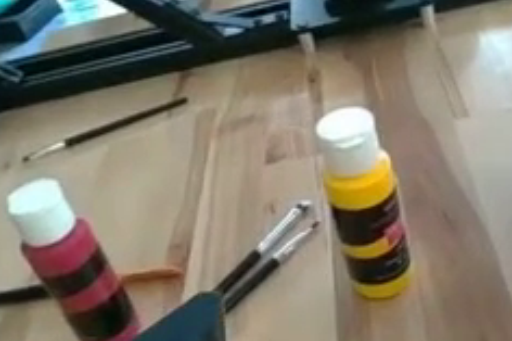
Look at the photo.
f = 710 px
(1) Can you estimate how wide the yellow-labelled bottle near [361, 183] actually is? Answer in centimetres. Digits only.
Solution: 3.1
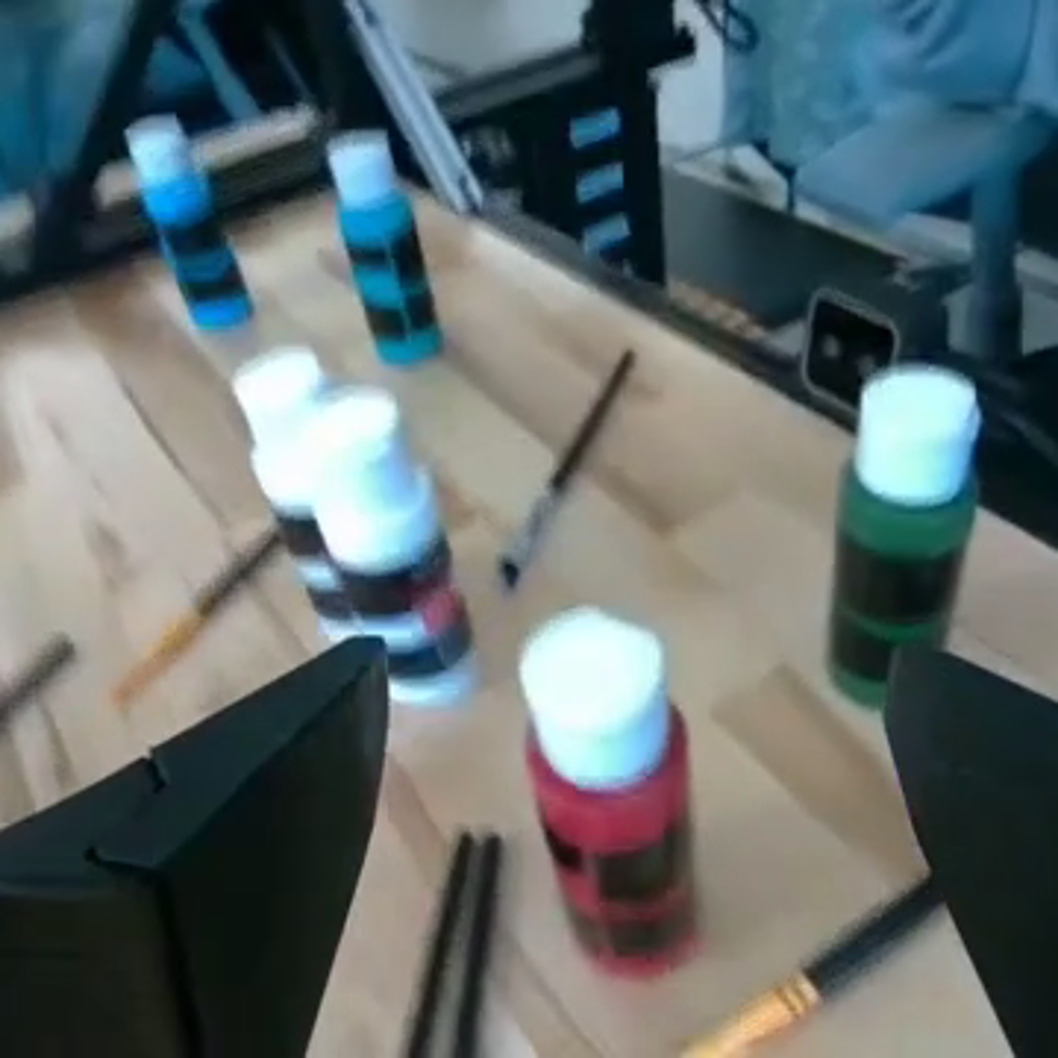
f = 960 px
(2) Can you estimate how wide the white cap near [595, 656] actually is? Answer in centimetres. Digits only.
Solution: 2.4
